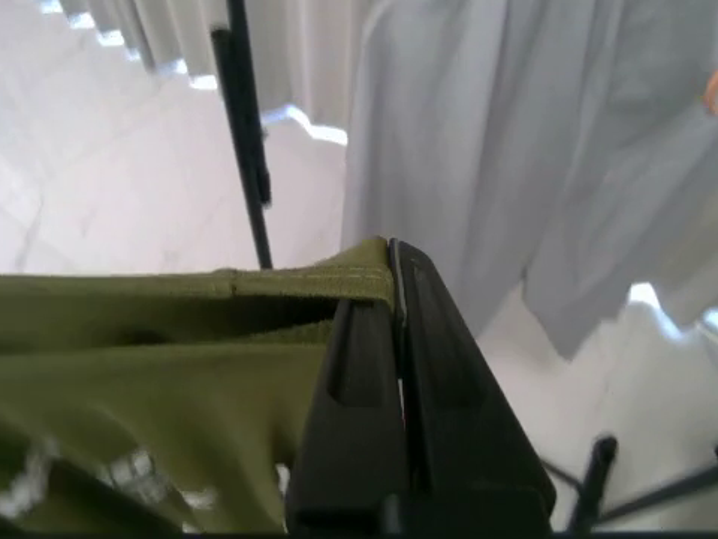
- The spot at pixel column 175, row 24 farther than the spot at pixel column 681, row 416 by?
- 0.54 m
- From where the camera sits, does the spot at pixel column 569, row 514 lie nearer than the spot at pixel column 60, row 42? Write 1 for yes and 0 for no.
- 1
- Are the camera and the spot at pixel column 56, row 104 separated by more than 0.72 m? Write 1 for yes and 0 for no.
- 1
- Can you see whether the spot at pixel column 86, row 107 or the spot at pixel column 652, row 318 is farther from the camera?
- The spot at pixel column 86, row 107
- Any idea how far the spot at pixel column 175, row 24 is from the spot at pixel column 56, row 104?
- 0.52 m
